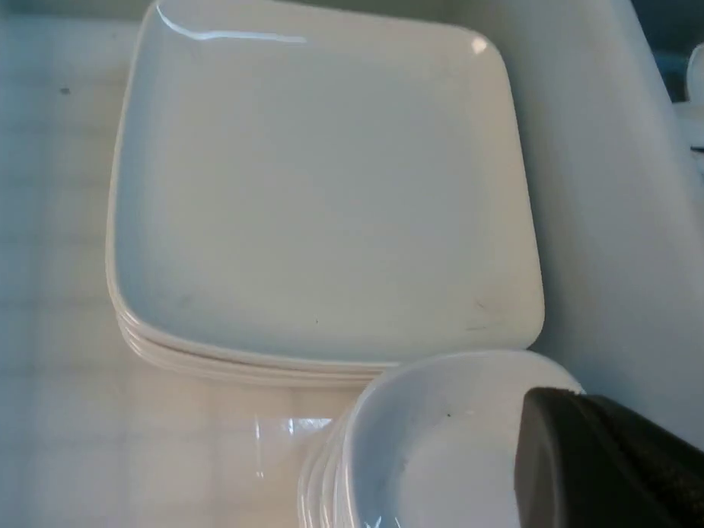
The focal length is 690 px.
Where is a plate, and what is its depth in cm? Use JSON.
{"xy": [320, 186], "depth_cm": 39.8}
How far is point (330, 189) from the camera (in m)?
0.399
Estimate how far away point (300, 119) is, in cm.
41.5
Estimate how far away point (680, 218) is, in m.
0.338
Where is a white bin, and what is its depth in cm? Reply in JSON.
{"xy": [624, 209], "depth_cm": 37.0}
